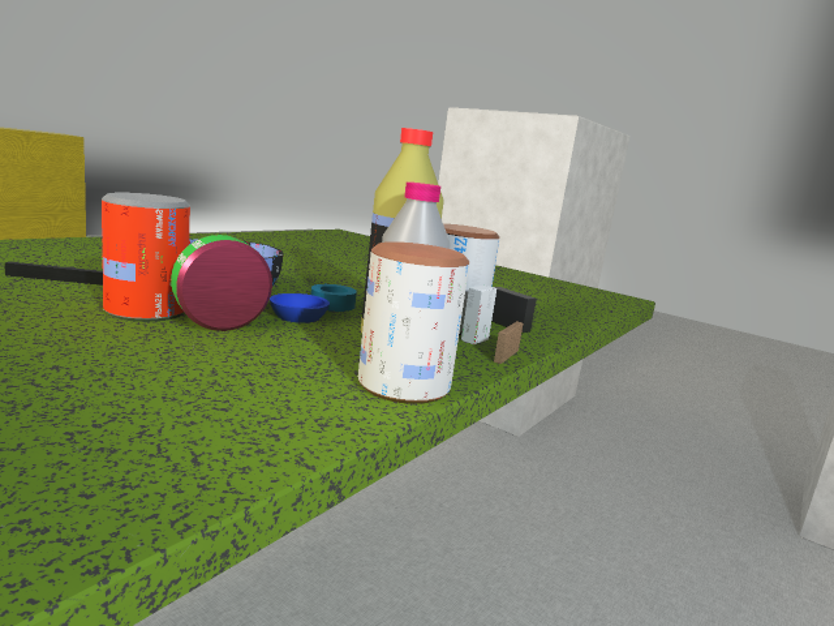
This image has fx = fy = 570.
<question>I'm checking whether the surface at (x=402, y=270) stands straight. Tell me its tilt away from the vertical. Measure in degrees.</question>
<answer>Roughly 0°.</answer>
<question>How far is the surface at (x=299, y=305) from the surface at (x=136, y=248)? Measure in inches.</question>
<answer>Roughly 6.9 in.</answer>
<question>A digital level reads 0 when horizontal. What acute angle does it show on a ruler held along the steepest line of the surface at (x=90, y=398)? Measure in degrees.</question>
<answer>Roughly 0°.</answer>
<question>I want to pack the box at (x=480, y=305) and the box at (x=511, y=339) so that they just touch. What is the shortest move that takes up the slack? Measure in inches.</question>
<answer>Roughly 1.2 in.</answer>
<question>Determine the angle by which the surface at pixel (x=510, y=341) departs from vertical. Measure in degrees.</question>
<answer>Roughly 1°.</answer>
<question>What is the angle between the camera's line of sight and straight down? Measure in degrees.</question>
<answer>Roughly 75°.</answer>
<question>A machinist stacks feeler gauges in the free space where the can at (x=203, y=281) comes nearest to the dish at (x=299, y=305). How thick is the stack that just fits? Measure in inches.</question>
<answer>Roughly 0.7 in.</answer>
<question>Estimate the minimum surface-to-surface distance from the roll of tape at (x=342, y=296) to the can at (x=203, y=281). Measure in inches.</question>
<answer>Roughly 3.4 in.</answer>
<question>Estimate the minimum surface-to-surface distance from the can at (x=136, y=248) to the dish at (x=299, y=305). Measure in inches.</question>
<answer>Roughly 3.1 in.</answer>
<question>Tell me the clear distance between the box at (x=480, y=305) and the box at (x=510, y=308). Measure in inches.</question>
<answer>Roughly 2.4 in.</answer>
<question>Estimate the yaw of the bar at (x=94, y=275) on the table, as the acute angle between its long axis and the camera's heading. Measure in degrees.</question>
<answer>Roughly 83°.</answer>
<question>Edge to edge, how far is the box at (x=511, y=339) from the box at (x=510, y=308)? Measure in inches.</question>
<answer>Roughly 2.8 in.</answer>
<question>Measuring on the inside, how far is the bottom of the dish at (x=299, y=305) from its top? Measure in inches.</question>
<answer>Roughly 0.6 in.</answer>
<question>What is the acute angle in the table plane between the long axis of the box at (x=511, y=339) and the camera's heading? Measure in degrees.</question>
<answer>Roughly 26°.</answer>
